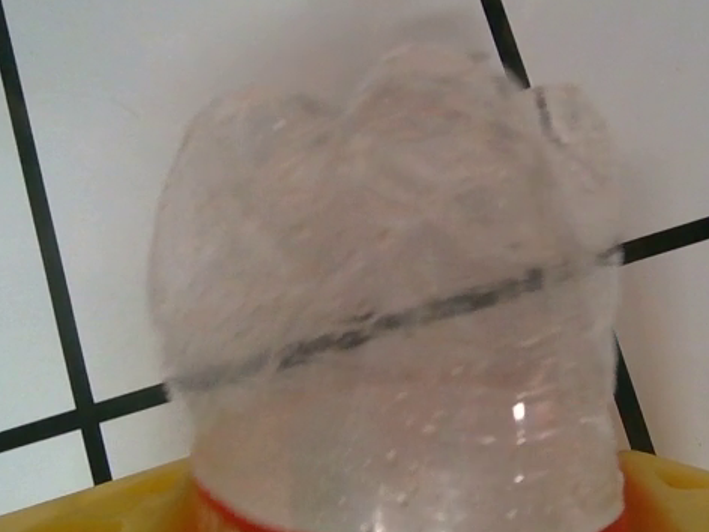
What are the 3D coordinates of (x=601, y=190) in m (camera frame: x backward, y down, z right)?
(-0.113, -0.015, 0.049)

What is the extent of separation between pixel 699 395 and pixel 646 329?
15 mm

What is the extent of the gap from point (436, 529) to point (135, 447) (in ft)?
0.245

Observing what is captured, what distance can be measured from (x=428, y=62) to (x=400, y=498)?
8.5 centimetres

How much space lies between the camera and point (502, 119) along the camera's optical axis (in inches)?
4.81

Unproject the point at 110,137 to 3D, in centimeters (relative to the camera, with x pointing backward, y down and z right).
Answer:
(-12.5, -2.6, -5.0)

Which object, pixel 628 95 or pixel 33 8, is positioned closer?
pixel 628 95

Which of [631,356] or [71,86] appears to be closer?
[631,356]

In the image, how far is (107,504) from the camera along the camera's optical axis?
0.249 feet

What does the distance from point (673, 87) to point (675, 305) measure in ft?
0.137

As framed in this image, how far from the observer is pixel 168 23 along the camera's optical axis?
0.126m

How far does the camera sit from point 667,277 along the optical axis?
0.345 feet

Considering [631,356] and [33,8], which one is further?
[33,8]

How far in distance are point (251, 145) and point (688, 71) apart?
0.286 feet

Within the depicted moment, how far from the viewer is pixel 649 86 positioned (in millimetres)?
109

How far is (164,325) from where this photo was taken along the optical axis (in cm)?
11.9

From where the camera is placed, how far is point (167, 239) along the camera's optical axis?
0.121m

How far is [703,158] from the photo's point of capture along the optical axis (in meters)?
0.106

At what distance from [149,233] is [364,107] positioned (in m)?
0.050

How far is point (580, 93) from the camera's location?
0.112 meters

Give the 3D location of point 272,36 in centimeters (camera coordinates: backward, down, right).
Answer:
(-12.2, -4.7, -1.6)
